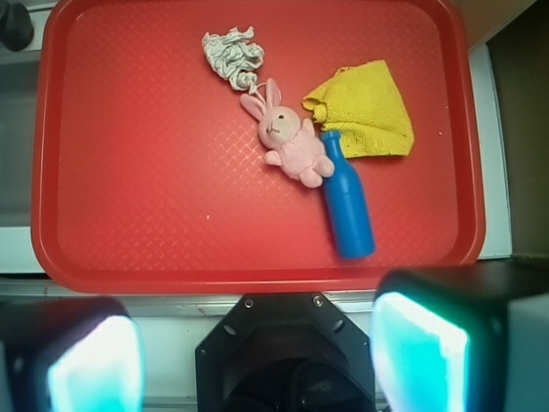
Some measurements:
Along the viewing direction, how far away is the surface at x=159, y=24?

302 mm

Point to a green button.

I don't see the green button anywhere in the frame.

what is distance of the tray at x=137, y=218 to the camera

288 mm

How far is the surface at x=60, y=91 away from the surface at x=369, y=113?

291 mm

Is the surface at x=279, y=357 more remote from the camera than the blue bottle? (Y/N)

N

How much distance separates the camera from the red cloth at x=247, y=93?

I can't find the red cloth in this picture.

